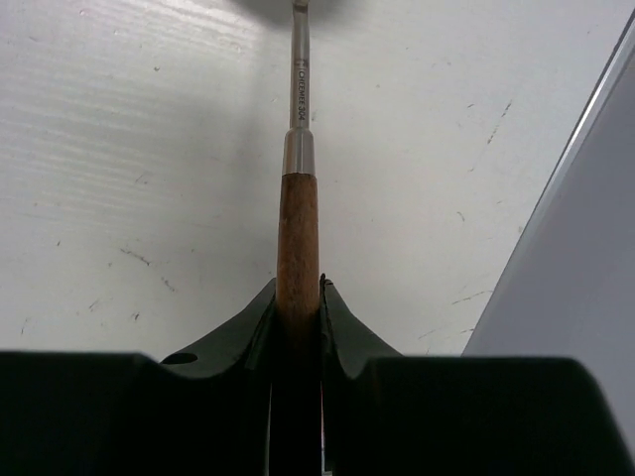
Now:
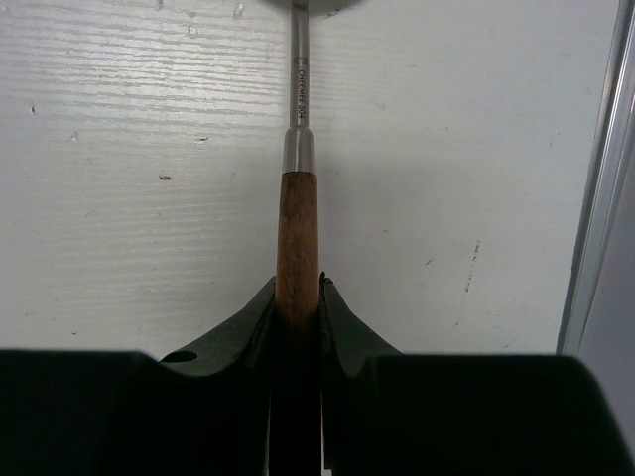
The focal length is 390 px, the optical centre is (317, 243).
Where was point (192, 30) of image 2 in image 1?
out of view
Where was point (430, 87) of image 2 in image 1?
out of view
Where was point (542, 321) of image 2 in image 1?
[530, 187]
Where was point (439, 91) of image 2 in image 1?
out of view
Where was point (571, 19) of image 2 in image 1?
out of view
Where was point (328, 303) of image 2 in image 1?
on the gripper
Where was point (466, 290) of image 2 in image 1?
[489, 139]
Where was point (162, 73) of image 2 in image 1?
out of view
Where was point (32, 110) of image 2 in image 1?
out of view
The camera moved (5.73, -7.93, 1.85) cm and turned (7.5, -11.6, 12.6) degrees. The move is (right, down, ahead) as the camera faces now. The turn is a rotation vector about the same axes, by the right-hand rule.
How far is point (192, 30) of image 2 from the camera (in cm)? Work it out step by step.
Match in image 1: out of view, so can't triangulate
Estimated depth ~ 14.3 cm
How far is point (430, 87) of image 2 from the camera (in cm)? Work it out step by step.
Match in image 1: out of view, so can't triangulate
Estimated depth ~ 16.1 cm
